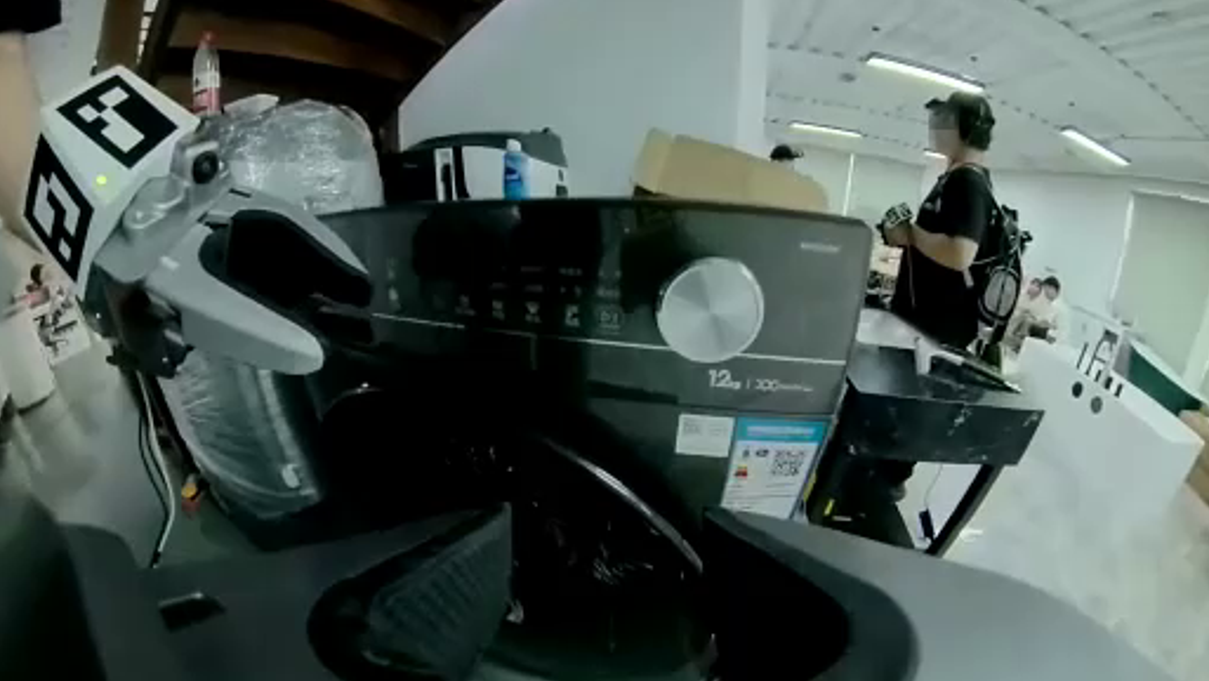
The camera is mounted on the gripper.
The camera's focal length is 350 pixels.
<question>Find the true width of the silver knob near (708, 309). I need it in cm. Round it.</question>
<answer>Probably around 7 centimetres.</answer>
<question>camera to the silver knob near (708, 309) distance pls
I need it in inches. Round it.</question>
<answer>About 8 inches from the camera.</answer>
